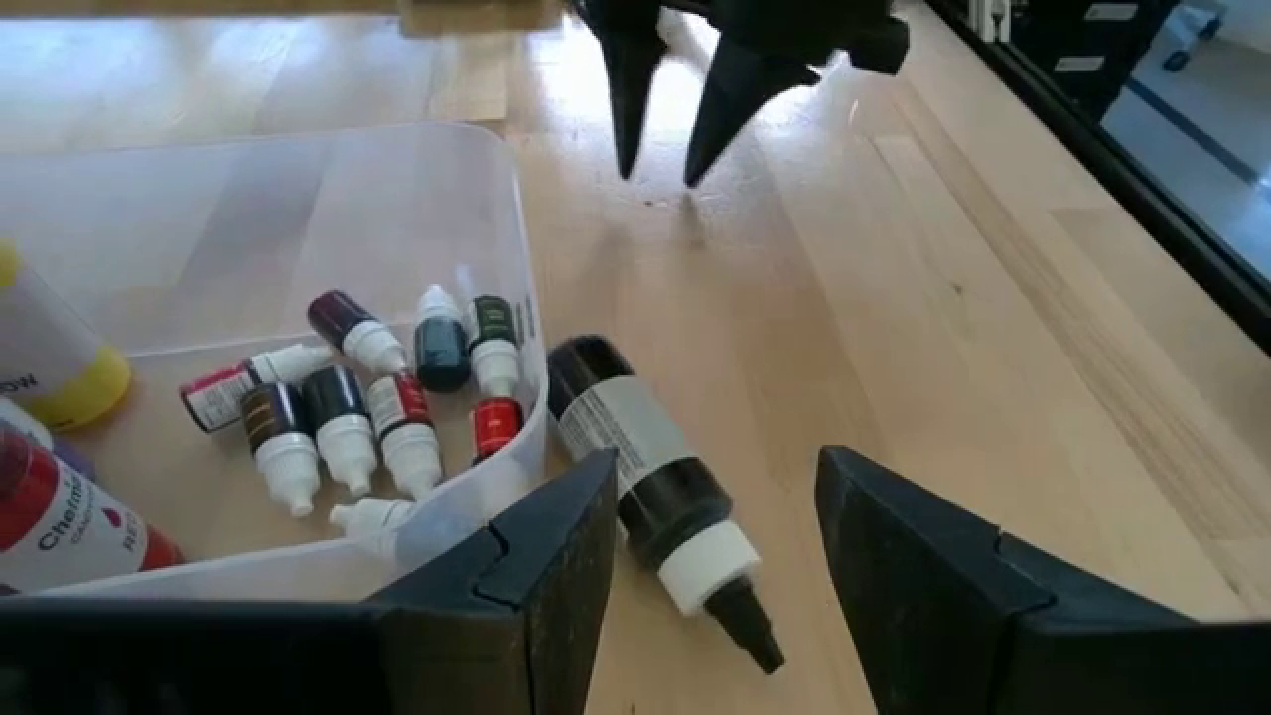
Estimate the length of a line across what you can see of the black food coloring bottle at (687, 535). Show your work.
Physical size ≈ 12.1 cm
Opposite edges: (560, 344), (776, 668)
Apparent size = √((776 - 560)² + (668 - 344)²) = 389 px
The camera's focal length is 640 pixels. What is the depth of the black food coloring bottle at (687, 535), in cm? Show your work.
Depth = focal length × physical size / apparent size = 640 × 12.1 / 389 = 19.9 cm
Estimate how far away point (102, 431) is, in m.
0.228
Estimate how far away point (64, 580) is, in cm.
15.3
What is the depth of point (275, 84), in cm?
38.6
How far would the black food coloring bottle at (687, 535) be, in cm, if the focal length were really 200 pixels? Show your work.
Depth = focal length × physical size / apparent size = 200 × 12.1 / 389 = 6.2 cm
